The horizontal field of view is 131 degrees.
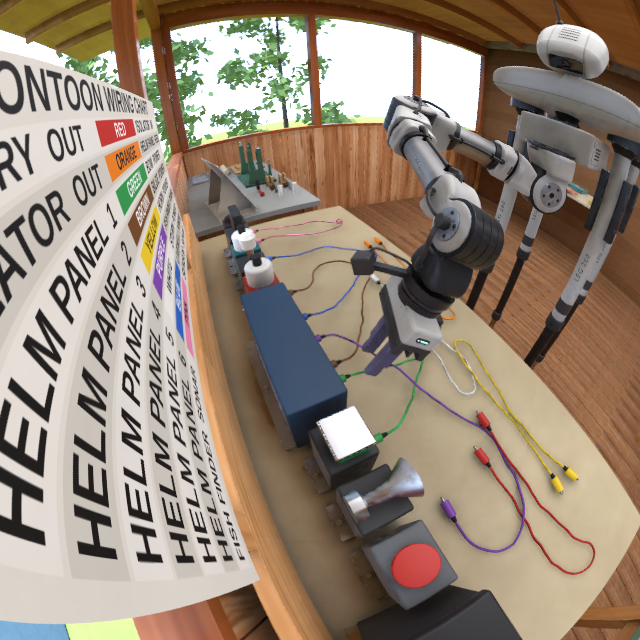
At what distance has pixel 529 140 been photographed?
401mm

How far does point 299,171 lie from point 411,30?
7.385 ft

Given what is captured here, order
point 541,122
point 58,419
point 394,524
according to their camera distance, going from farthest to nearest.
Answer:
point 541,122, point 394,524, point 58,419

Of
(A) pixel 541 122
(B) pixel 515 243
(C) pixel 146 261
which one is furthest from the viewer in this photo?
(B) pixel 515 243

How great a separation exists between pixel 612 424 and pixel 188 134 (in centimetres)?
958.6

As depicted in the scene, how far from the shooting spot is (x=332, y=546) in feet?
1.02

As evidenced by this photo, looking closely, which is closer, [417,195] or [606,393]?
[606,393]

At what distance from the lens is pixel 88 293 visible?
9.6 cm

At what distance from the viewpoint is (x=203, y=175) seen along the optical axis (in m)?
1.96

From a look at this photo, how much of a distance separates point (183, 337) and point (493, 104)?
183.73 inches

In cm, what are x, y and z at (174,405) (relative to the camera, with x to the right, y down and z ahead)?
(-10.1, 5.9, 17.0)

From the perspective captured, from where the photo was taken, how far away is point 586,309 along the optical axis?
176.3cm

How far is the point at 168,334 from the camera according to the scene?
0.22 m

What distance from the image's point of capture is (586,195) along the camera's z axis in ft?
6.25

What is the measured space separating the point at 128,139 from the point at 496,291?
241.6cm

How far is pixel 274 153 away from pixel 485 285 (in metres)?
2.29

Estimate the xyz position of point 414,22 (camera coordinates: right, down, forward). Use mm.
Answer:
(1059, -3332, 1720)

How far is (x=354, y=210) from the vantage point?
3107 millimetres

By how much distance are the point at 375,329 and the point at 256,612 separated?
0.44 m

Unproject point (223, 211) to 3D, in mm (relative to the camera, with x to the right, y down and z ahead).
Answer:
(-462, -520, 1220)

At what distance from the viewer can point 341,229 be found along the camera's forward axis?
3.163 feet

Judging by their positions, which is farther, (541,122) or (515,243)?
(515,243)

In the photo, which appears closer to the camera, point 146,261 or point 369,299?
point 146,261
